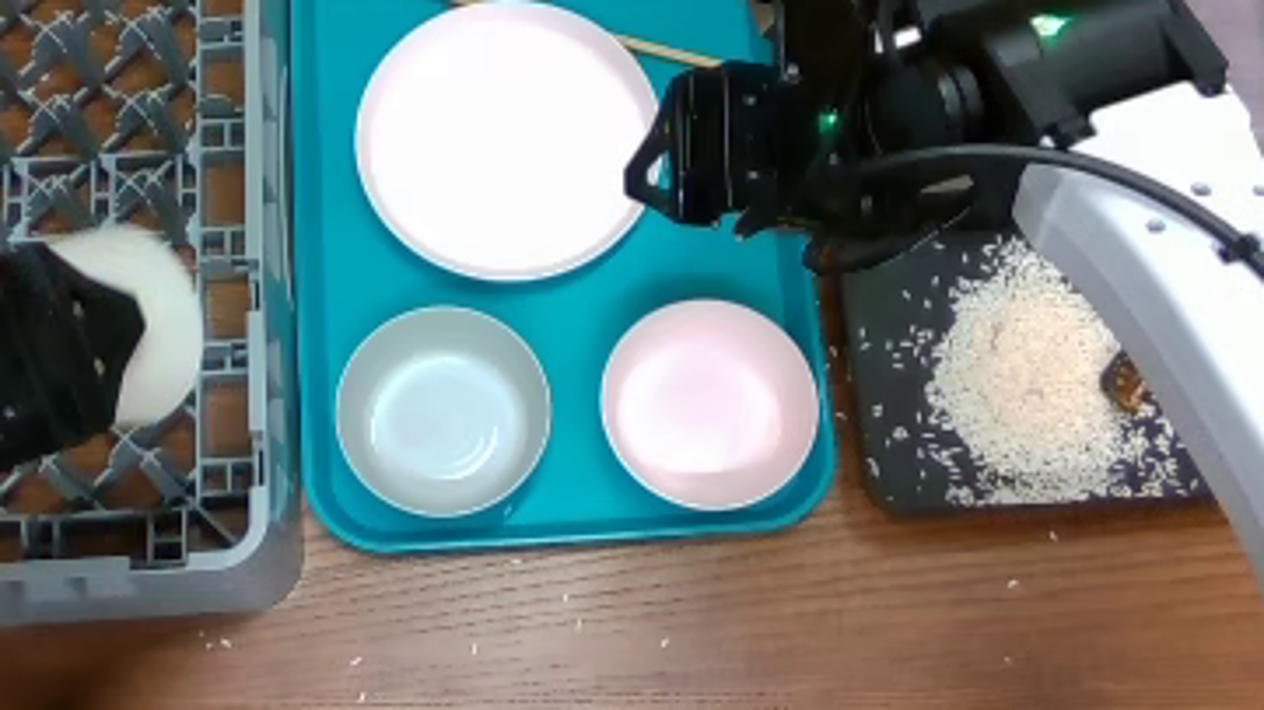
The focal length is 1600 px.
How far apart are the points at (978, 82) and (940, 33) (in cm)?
2.6
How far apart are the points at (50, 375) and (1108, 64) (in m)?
0.356
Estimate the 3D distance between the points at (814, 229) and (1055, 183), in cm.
19.1
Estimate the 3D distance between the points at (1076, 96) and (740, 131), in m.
0.179
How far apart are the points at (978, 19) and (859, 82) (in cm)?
11.5
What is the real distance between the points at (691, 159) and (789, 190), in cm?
4.3
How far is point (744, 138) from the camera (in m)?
0.664
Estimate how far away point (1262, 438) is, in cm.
44.6
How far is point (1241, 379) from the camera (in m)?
0.452
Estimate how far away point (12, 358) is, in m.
0.511
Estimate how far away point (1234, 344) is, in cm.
45.6
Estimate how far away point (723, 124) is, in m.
0.664
